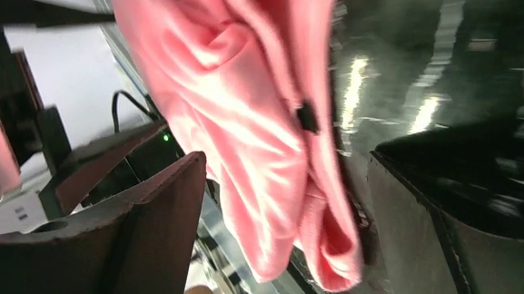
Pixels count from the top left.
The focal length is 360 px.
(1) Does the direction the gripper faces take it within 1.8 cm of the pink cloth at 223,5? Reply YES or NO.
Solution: NO.
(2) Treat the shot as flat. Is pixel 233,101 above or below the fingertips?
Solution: Above.
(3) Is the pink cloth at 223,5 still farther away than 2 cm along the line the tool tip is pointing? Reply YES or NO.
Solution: YES.
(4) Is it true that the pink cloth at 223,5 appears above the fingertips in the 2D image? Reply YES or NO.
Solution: YES.
